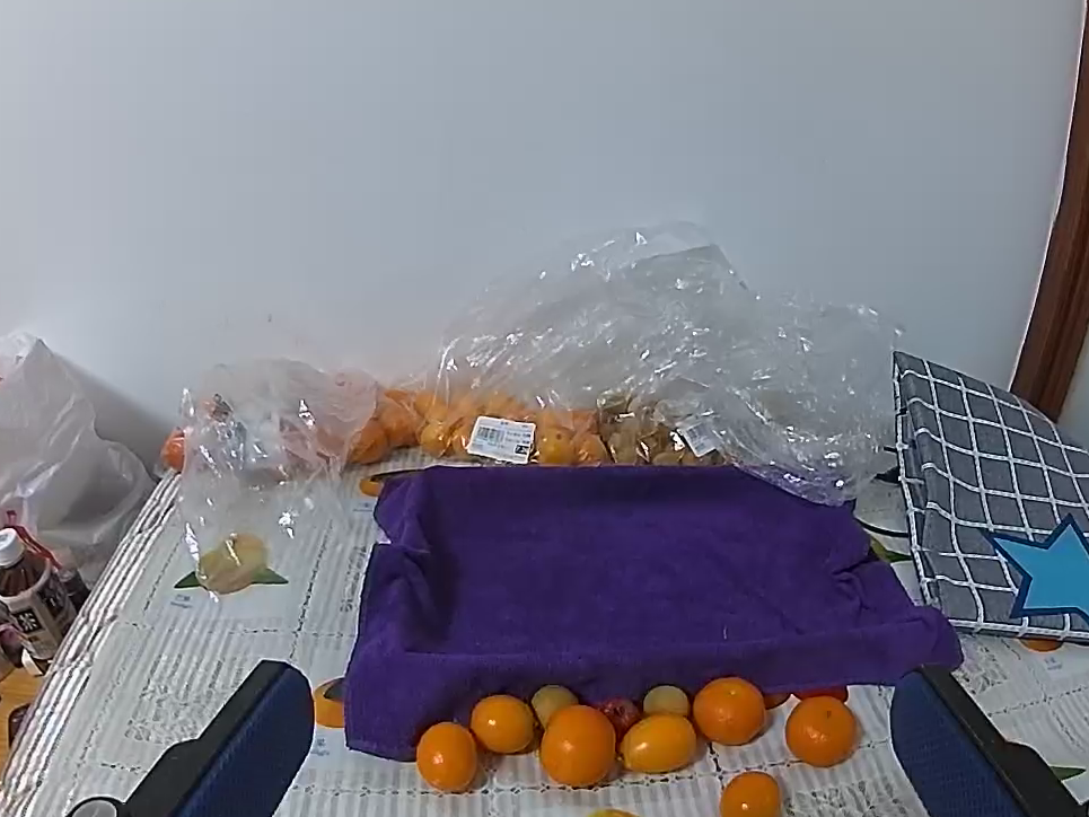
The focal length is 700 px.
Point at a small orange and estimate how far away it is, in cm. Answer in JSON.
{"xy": [818, 732], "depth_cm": 34.9}
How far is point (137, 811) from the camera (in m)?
0.063
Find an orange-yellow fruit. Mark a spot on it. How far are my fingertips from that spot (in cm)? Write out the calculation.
Where the fingertips would meet: pixel (603, 649), depth ~ 13.1 cm
Orange-yellow fruit: pixel (580, 738), depth ~ 32.8 cm
Forward = object depth - fingertip depth = 32.8 - 13.1 = 19.7 cm
Right of the fingertips ~ -1.2 cm
Down from the fingertips ~ 10.0 cm
Straight-line distance = sqrt(forward**2 + right**2 + down**2) = sqrt(19.7**2 + (-1.2)**2 + 10.0**2) = 22.1 cm
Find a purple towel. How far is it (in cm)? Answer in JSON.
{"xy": [599, 580], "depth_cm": 48.3}
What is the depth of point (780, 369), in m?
0.598
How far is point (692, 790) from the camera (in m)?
0.341
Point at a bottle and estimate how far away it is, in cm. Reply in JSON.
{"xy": [28, 590], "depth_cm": 41.5}
